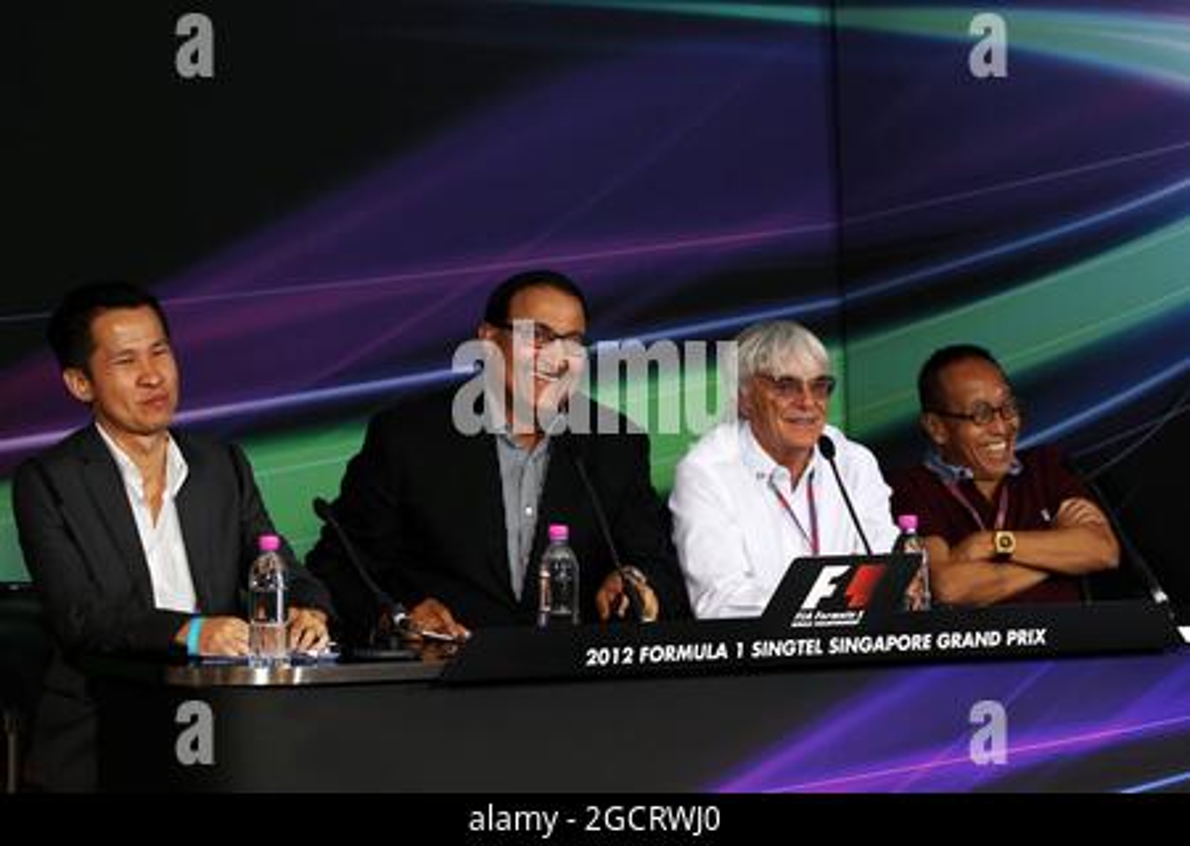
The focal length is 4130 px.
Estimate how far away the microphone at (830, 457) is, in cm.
888.4
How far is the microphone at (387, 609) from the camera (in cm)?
769.5
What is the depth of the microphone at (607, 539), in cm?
773.0
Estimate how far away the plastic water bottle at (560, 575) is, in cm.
876.0
